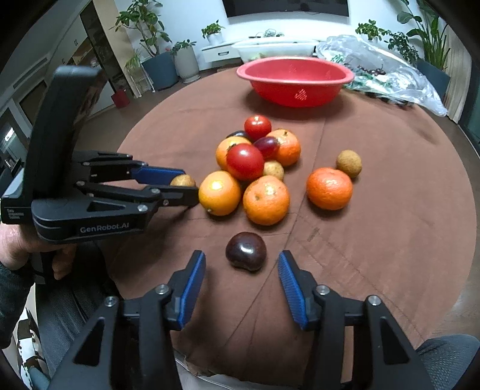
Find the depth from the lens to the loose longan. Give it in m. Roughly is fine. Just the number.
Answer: 0.14
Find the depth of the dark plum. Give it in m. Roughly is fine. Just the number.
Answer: 0.13
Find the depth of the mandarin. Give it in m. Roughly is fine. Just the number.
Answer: 0.13
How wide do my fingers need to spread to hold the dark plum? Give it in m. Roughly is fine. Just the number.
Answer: 0.03
